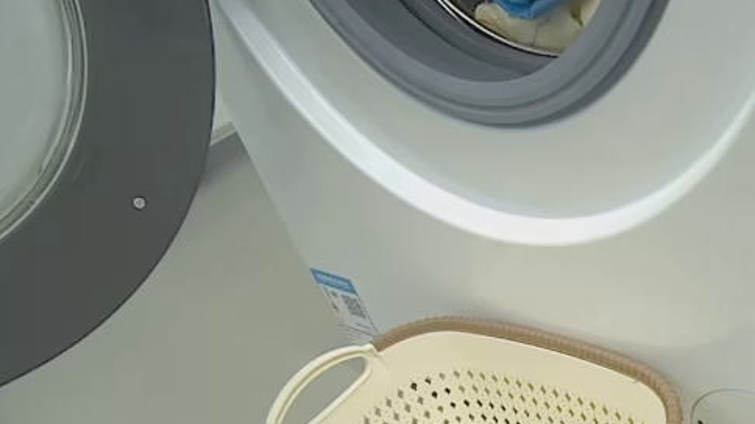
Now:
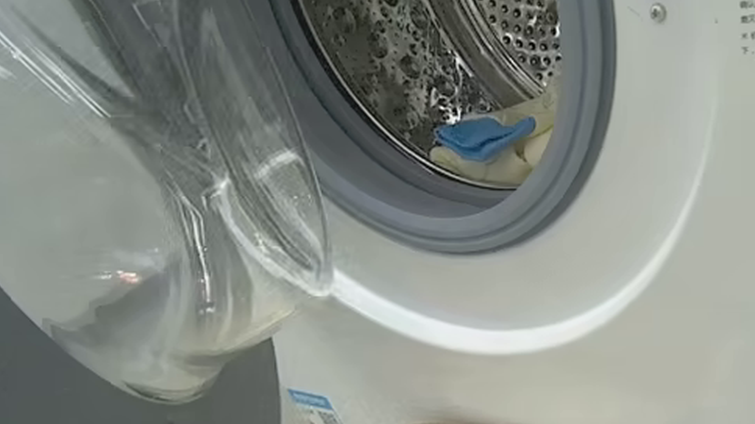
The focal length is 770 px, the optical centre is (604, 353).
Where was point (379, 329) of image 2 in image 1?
[408, 209]
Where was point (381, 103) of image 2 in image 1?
out of view
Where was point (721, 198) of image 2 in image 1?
out of view
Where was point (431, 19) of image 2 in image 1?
out of view
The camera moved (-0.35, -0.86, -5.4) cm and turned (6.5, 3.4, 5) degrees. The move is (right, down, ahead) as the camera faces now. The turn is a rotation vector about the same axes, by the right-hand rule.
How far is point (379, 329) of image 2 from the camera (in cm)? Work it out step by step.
Match in image 1: (408, 209)
Lens distortion: small
With the camera's turn undone = (408, 209) rotated by (-6.5, -3.4, -5) degrees = (353, 316)
Disparity in x = 353 - 379 = -26 px
Pixels from centre = 353 - 604 = -251 px
Depth = (focal length · move right - pixels from centre · move ahead) / disparity = (770 · (-0.35) - (-251) · (-5.4)) / (-26) = (-269.5 - 1355.4) / (-26) = -1624.9 / (-26) = 62.5 cm
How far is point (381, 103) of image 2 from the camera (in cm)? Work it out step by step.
Match in image 1: out of view, so can't triangulate
Estimated depth ≈ 60.5 cm
